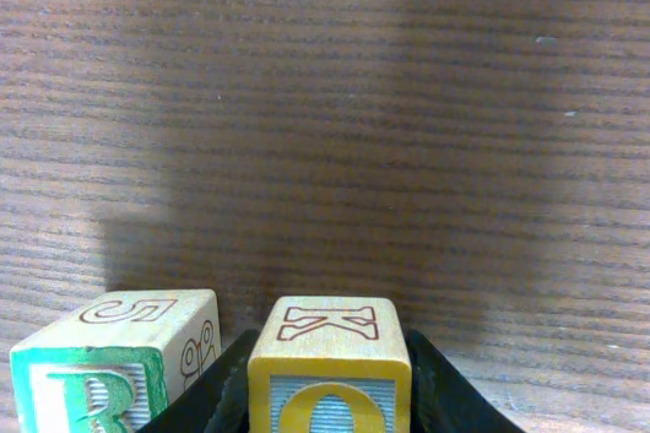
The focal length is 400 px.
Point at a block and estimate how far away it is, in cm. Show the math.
Pixel: (330, 363)
Edge pixels: (248, 364), (410, 364)
Size in pixels = 410 − 248 = 162 px
Real size ≈ 2.8 cm
Depth = focal length × real size / size in pixels = 400 × 2.8 / 162 = 6.9 cm
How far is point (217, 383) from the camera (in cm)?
6.9
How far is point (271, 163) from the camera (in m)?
0.10
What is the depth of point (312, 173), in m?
0.10
